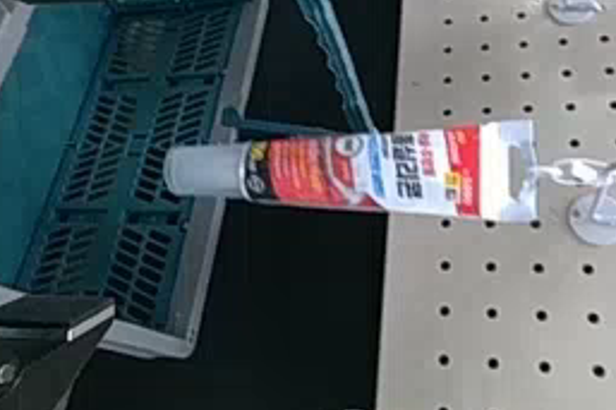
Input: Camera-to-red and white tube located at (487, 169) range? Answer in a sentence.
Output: It's about 0.267 meters away.
